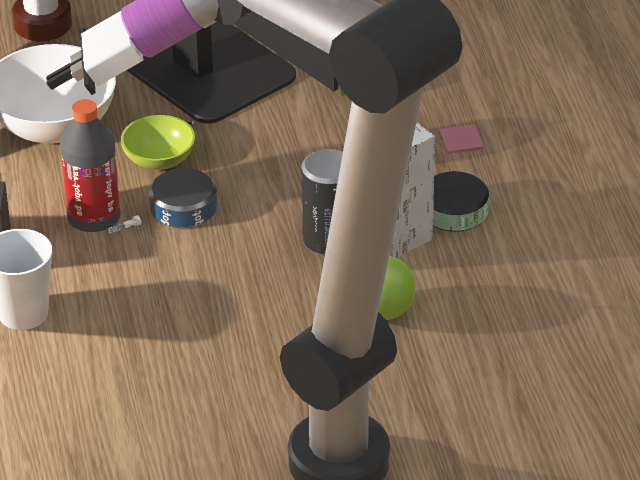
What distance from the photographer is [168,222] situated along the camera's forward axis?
309.3 centimetres

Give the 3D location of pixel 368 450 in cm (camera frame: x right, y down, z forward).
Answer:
(5.4, 23.4, 274.9)

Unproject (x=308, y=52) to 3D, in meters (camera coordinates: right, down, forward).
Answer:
(-0.015, -0.237, 3.134)

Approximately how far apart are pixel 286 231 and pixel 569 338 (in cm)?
39.3

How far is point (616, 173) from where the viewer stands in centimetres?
317.7

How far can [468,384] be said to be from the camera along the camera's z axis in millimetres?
2879

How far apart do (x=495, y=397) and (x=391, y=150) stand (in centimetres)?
54.9

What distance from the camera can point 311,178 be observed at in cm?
298.4

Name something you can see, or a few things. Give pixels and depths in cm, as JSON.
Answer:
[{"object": "bowl", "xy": [36, 101], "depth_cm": 329.1}, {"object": "bottle", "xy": [89, 170], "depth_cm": 303.2}]

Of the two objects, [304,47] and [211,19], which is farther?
[304,47]

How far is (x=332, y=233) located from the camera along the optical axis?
2.519 metres

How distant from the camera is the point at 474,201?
121.27 inches

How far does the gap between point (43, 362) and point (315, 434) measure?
380 millimetres

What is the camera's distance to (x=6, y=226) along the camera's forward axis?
9.942 ft

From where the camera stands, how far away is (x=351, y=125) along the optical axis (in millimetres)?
2408

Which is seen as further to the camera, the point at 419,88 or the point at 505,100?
the point at 505,100

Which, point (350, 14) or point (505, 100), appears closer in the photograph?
point (350, 14)

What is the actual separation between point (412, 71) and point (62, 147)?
827 mm
